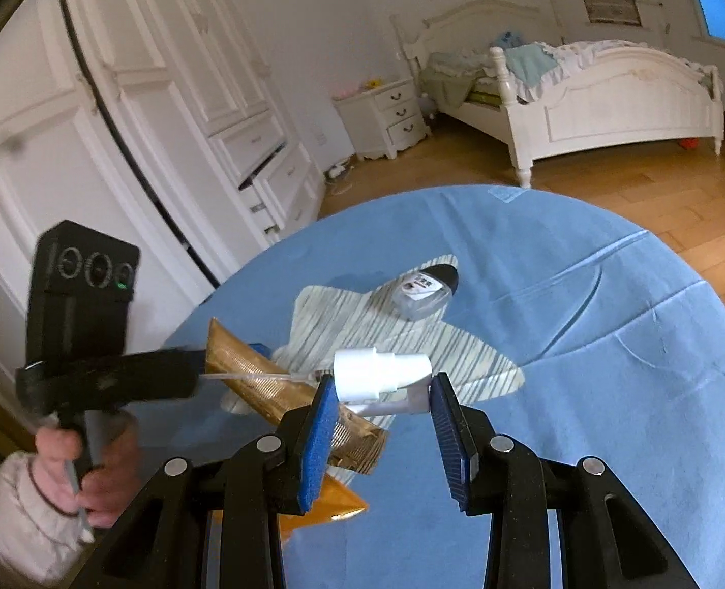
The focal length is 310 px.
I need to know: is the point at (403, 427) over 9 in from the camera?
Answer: No
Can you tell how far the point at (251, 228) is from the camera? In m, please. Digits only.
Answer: 1.073
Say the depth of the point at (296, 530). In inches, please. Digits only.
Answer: 5.3
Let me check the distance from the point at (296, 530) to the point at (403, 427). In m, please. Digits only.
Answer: 0.086
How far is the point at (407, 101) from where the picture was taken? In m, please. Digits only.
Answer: 2.237
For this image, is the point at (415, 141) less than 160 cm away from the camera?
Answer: No
